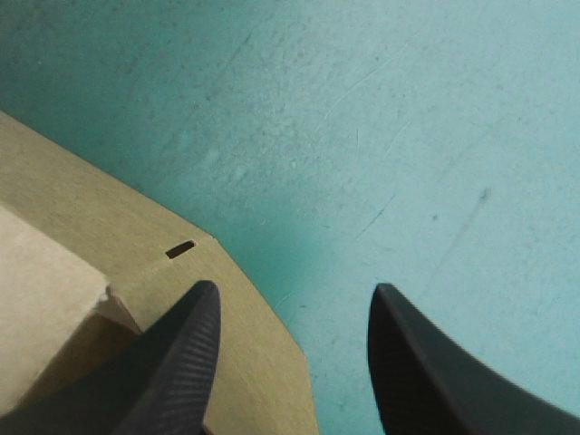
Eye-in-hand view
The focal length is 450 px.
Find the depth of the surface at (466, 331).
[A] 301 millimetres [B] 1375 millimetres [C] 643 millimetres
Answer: A
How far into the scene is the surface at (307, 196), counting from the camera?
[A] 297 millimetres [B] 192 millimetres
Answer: A
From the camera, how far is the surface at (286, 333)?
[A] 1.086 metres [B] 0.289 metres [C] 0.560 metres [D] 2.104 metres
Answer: B
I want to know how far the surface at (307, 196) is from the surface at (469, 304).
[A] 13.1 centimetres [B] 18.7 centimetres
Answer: A
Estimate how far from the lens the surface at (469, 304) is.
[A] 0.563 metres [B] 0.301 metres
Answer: B
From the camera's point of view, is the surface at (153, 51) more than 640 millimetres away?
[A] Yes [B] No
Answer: B
